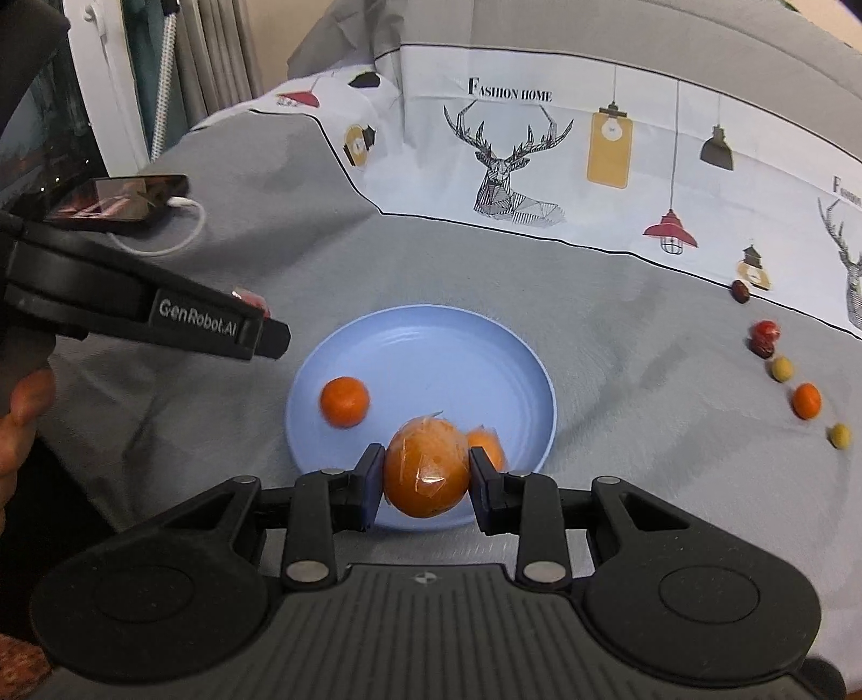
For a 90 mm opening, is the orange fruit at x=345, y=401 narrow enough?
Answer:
Yes
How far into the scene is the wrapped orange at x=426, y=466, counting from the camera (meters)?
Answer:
~0.13 m
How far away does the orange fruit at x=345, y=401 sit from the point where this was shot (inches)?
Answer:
~12 in
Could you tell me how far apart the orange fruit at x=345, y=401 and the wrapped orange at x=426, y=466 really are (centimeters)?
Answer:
~18 cm
